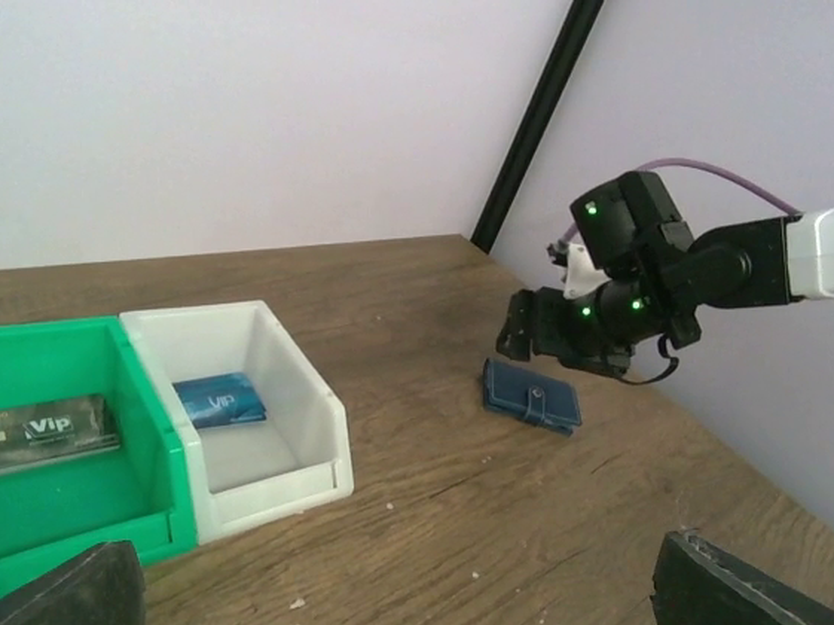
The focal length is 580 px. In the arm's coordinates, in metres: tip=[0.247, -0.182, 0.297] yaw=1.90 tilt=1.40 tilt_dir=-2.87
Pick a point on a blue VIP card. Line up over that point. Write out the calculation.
Blue VIP card: pixel (219, 401)
Where the gripper would land: below the image
Gap right in the image ≈ -0.077 m
Gap up in the image ≈ 0.329 m
Image right, in the arm's axes = (cos(yaw), sin(yaw)) = (cos(1.90), sin(1.90)) = (-0.323, 0.946)
Image up, in the arm's axes = (-sin(yaw), cos(yaw)) = (-0.946, -0.323)
Move = gap right × image right + gap up × image up = -0.077 × (-0.323, 0.946) + 0.329 × (-0.946, -0.323) = (-0.286, -0.179) m
Target = tip + move = (0.247, -0.182) + (-0.286, -0.179) = (-0.039, -0.361) m
Length of the move = √((-0.286)² + (-0.179)²) = 0.337 m
Lined up to begin with (within 0.02 m)? 0.337 ≥ 0.02, so no
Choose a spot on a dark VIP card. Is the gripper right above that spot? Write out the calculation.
Dark VIP card: pixel (48, 432)
Where the gripper would land: below the image
Gap right in the image ≈ -0.182 m
Gap up in the image ≈ 0.255 m
Image right, in the arm's axes = (cos(yaw), sin(yaw)) = (cos(1.90), sin(1.90)) = (-0.323, 0.946)
Image up, in the arm's axes = (-sin(yaw), cos(yaw)) = (-0.946, -0.323)
Move = gap right × image right + gap up × image up = -0.182 × (-0.323, 0.946) + 0.255 × (-0.946, -0.323) = (-0.182, -0.255) m
Target = tip + move = (0.247, -0.182) + (-0.182, -0.255) = (0.065, -0.437) m
Length of the move = √((-0.182)² + (-0.255)²) = 0.313 m
Lined up (within 0.02 m)? 0.313 ≥ 0.02, so no
